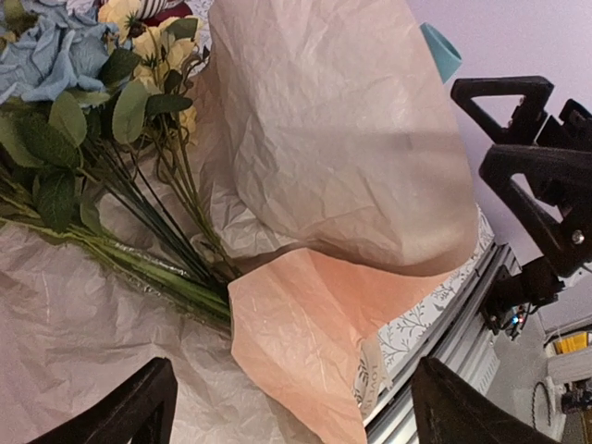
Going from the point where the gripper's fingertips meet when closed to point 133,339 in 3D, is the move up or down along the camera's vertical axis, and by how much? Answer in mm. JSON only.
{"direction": "down", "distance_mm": 42}

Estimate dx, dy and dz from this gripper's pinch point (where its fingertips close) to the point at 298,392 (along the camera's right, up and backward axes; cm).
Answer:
(0.3, -8.3, -12.4)

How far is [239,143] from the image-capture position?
0.821 feet

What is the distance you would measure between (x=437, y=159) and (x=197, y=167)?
22.3 cm

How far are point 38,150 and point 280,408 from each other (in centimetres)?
27.2

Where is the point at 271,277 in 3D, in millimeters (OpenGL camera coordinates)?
(-18, -47, -250)

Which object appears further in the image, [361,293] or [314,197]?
[361,293]

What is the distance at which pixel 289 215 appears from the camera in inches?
9.92

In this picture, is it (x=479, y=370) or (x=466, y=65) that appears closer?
(x=479, y=370)

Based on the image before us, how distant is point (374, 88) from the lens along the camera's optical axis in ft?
0.606

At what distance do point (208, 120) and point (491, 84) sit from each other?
0.847 feet

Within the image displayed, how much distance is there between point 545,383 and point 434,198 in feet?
2.418

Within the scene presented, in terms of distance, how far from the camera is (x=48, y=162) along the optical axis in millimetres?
165

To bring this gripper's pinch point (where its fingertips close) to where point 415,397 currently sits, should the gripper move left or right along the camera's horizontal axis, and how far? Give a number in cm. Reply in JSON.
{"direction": "right", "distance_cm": 4.1}

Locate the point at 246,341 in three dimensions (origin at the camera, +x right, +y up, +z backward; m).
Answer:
(-0.032, -0.084, -0.201)

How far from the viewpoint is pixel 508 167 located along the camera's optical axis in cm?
11.1

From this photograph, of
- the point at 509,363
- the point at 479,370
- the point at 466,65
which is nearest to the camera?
the point at 479,370

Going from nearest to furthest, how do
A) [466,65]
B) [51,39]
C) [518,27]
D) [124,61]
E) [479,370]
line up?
[51,39]
[124,61]
[479,370]
[518,27]
[466,65]

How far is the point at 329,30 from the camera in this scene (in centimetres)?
17.9

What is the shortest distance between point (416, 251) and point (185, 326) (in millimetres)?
189

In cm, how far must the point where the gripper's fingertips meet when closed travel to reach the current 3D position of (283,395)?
13.9

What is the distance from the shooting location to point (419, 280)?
0.762ft

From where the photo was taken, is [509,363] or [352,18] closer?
[352,18]

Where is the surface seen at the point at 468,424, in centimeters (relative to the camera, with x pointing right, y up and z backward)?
(4.2, -5.0, -5.6)

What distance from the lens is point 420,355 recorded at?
1.175 ft

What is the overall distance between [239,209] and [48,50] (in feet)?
0.656

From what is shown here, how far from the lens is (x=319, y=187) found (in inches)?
8.89
